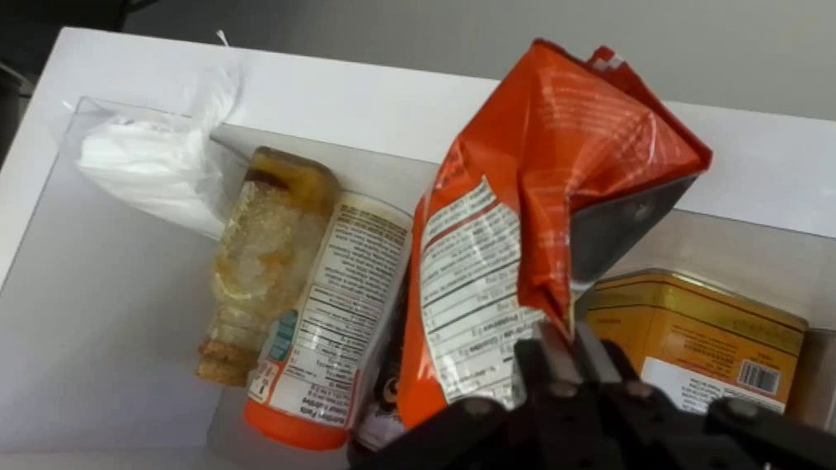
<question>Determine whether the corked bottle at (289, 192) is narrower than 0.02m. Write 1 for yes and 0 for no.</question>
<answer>0</answer>
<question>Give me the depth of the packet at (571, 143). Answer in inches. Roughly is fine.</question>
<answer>roughly 6in</answer>
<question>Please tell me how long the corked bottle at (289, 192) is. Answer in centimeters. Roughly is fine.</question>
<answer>roughly 12cm</answer>
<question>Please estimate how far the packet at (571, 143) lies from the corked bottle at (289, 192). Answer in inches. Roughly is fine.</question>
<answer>roughly 7in</answer>
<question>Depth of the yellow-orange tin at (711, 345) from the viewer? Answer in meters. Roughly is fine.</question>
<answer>roughly 0.29m</answer>
